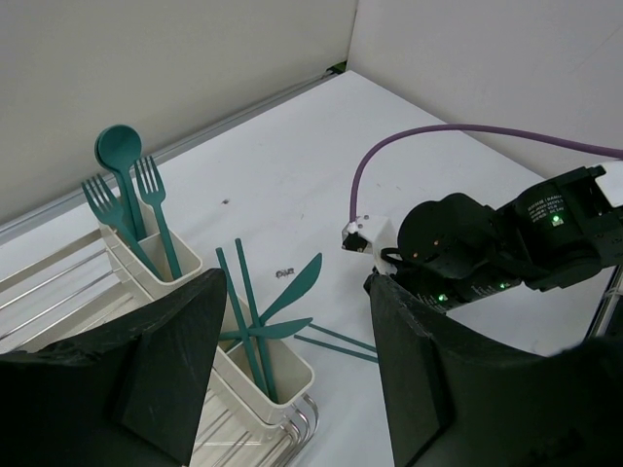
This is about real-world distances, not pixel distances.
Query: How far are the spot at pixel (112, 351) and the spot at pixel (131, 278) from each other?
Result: About 34.6 centimeters apart.
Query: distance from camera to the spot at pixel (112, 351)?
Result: The camera is 6.9 centimeters from the spot at pixel (112, 351).
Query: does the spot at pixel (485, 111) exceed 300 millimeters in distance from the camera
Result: Yes
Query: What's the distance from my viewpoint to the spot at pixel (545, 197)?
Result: It's about 31.3 centimeters away.
